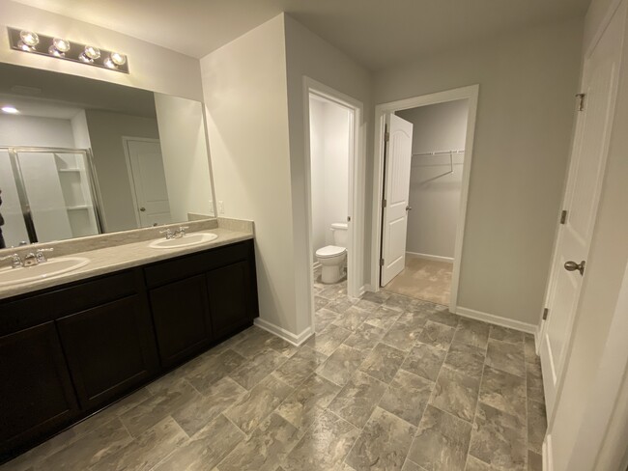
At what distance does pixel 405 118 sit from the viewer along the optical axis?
397cm

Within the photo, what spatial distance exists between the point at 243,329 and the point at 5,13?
2.53 meters

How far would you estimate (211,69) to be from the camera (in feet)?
7.19

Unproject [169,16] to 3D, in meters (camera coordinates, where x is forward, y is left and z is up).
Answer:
(1.62, 0.92, 1.39)

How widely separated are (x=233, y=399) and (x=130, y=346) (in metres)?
0.72

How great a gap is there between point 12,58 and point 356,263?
2.92 metres

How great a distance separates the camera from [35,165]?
1604 millimetres

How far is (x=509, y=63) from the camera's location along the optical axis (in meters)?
1.94

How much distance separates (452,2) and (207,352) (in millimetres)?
2946

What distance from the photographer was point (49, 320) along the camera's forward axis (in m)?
1.29

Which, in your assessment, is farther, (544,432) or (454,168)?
(454,168)

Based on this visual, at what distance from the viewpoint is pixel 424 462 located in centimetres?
122

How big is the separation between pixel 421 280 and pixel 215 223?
260 centimetres

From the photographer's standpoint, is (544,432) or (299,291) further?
(299,291)

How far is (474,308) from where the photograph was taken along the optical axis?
7.97 feet

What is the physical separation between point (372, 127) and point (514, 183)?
4.50ft

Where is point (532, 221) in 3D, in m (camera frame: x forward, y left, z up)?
(2.03, -1.74, 0.11)

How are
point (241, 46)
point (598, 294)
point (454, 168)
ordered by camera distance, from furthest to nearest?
point (454, 168)
point (241, 46)
point (598, 294)

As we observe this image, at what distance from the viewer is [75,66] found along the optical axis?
5.51 ft

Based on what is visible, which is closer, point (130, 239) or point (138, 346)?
point (138, 346)

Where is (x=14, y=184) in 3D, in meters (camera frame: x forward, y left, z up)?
(1.54, 1.80, 0.31)

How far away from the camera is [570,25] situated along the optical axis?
5.65 ft

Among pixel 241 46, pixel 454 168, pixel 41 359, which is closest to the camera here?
pixel 41 359
